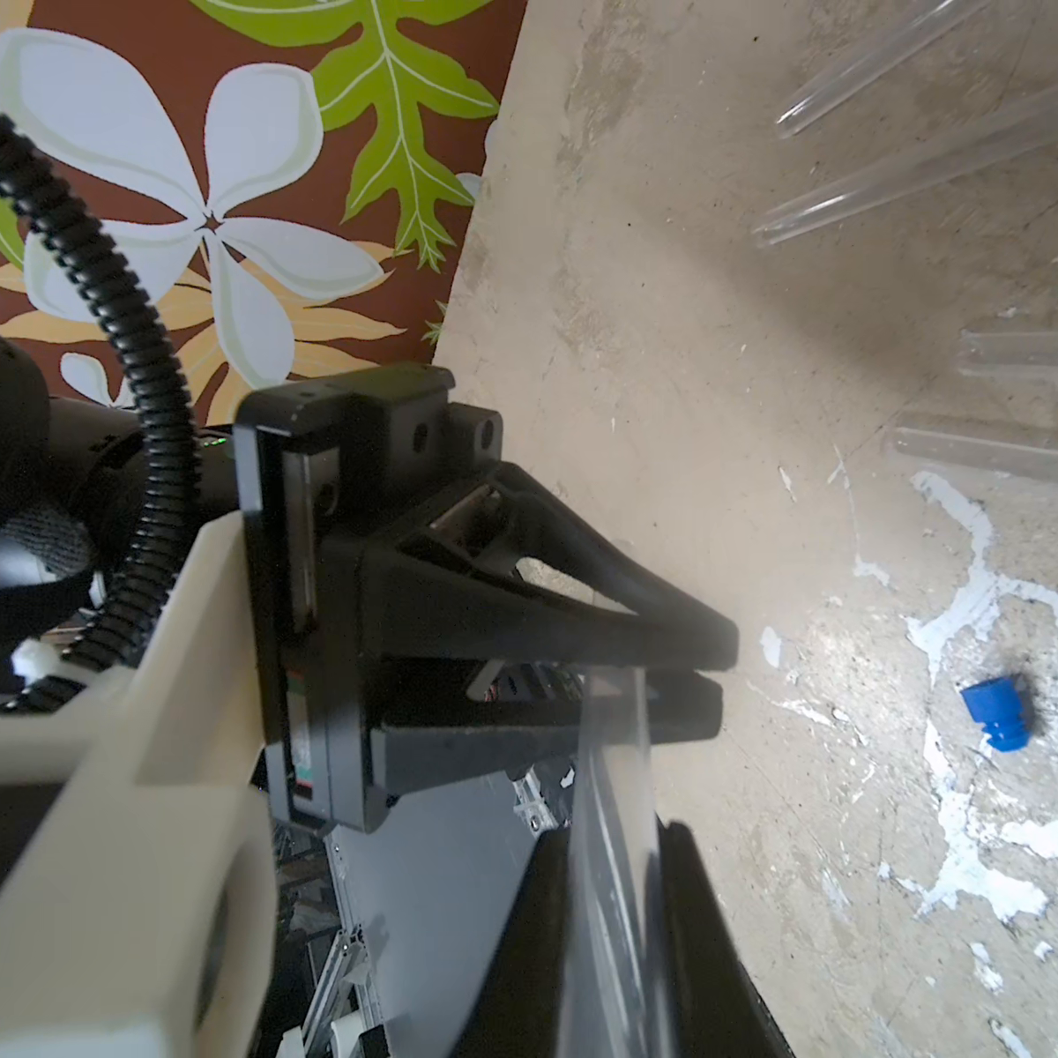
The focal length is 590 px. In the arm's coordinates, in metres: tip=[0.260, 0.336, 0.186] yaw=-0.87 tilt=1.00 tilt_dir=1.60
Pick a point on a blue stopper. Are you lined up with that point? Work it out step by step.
Blue stopper: pixel (992, 699)
Where the gripper would land if lowered vertically: (607, 865)
Gap right in the picture ≈ 0.003 m
Gap up in the picture ≈ 0.007 m
Picture right, in the arm's axes = (cos(yaw), sin(yaw)) = (cos(-0.87), sin(-0.87)) = (0.645, -0.764)
Picture up, in the arm's axes = (-sin(yaw), cos(yaw)) = (0.764, 0.645)
Move = gap right × picture right + gap up × picture up = 0.003 × (0.645, -0.764) + 0.007 × (0.764, 0.645) = (0.007, 0.002) m
New position = tip + move = (0.260, 0.336) + (0.007, 0.002) = (0.267, 0.338) m
Distance to move = √(0.007² + 0.002²) = 0.007 m
Lined up (within 0.02 m)? 0.007 < 0.02, so yes
